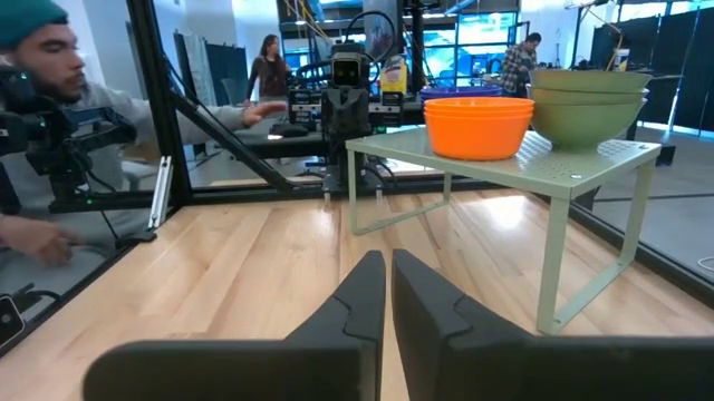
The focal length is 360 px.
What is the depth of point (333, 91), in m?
0.558
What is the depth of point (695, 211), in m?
2.482
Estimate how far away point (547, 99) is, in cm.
38.8
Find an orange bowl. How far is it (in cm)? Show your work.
Position in the image: (476, 139)
Endpoints: (428, 136), (523, 137)
Apparent span = √((523 − 428)² + (137 − 136)²) = 95 px
Real span ≈ 10.1 cm
Depth = focal length × real span ÷ apparent span = 360 × 10.1 ÷ 95 = 38.3 cm
